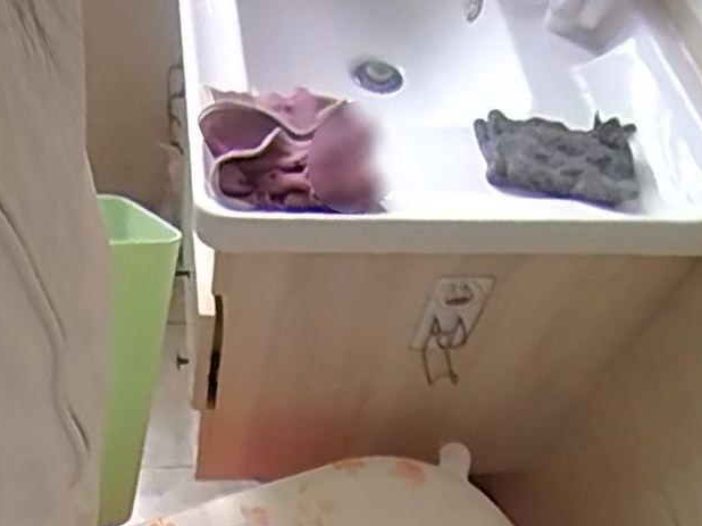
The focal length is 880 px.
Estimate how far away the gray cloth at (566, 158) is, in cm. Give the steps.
Edges: (480, 151), (634, 156)
Actual size ≈ 14.1 cm
Size in the image = sqrt((634 - 480)^2 + (156 - 151)^2) = 154 px
Distance = focal length * actual size / size in the image = 880 * 14.1 / 154 = 80.6 cm
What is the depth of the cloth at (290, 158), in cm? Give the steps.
Edges: (203, 143), (376, 144)
Actual size ≈ 15.0 cm
Size in the image = sqrt((376 - 203)^2 + (144 - 143)^2) = 173 px
Distance = focal length * actual size / size in the image = 880 * 15.0 / 173 = 76.3 cm
